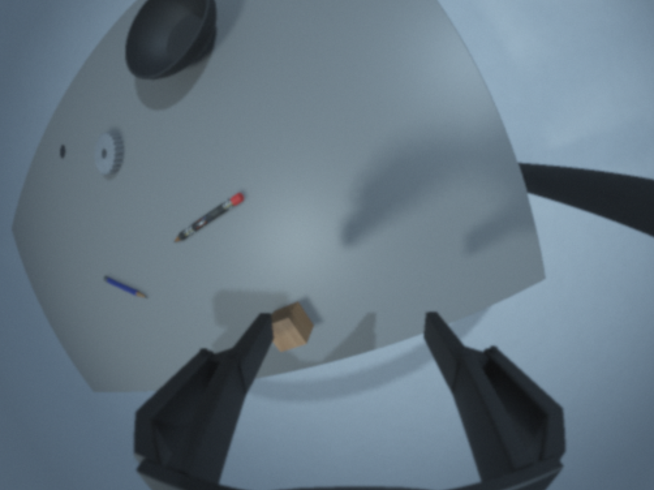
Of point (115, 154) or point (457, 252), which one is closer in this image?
point (457, 252)

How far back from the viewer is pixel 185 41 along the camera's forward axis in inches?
8.48

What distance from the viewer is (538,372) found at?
91.8cm

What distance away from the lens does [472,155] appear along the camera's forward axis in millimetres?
208

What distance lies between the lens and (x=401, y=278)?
254mm

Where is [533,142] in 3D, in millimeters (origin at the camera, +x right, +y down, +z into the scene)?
(664, -329, 674)

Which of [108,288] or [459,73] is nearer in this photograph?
[459,73]

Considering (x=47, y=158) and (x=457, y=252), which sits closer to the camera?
(x=457, y=252)

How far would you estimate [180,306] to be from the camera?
323mm

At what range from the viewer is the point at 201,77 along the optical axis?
9.04 inches

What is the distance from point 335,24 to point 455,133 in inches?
5.81

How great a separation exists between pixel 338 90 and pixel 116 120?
0.957 feet

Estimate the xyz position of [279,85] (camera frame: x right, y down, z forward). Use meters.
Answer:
(-0.046, -0.144, 0.220)

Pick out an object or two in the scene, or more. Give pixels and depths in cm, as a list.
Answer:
- gear (113, 153): 25.8 cm
- pencil (210, 216): 26.3 cm
- cube (291, 326): 25.5 cm
- bowl (171, 29): 21.1 cm

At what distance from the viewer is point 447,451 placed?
1170 mm

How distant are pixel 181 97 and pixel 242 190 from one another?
0.13 m

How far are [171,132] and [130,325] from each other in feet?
1.04

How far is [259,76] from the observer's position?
0.22 meters
